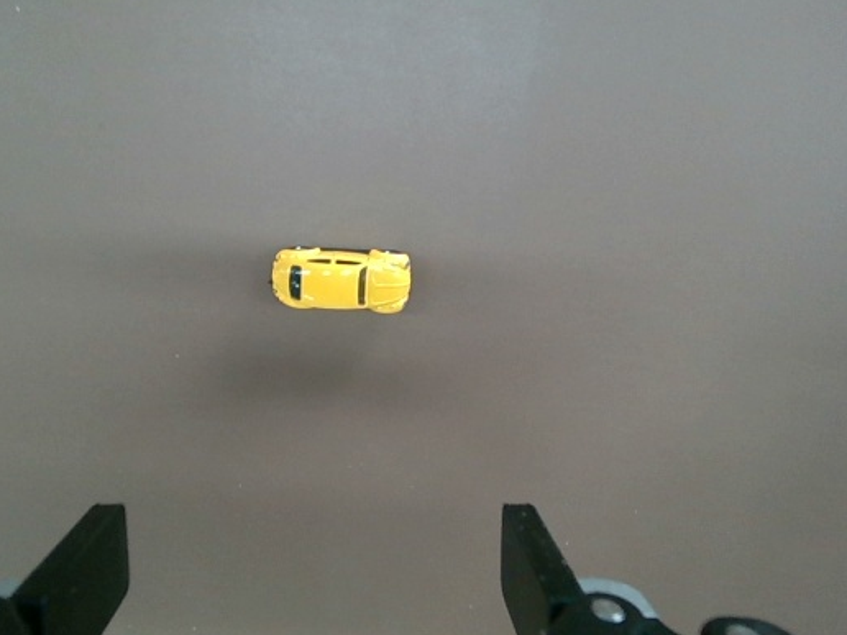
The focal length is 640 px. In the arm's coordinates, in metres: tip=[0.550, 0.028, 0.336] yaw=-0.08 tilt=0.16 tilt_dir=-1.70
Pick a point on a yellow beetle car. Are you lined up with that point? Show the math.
Yellow beetle car: pixel (324, 278)
Going straight down, the gripper lands at: (344, 261)
Offset right in the picture ≈ -0.015 m
Offset up in the picture ≈ -0.010 m
Picture right, in the arm's axes = (cos(yaw), sin(yaw)) = (cos(-0.08), sin(-0.08)) = (0.997, -0.080)
Picture up, in the arm's axes = (-sin(yaw), cos(yaw)) = (0.080, 0.997)
Move = offset right × picture right + offset up × picture up = -0.015 × (0.997, -0.080) + (-0.010) × (0.080, 0.997) = (-0.016, -0.009) m
Goal = tip + move = (0.550, 0.028) + (-0.016, -0.009) = (0.534, 0.019) m
Distance to move = √((-0.016)² + (-0.009)²) = 0.018 m
Lined up (within 0.02 m)? 0.018 < 0.02, so yes
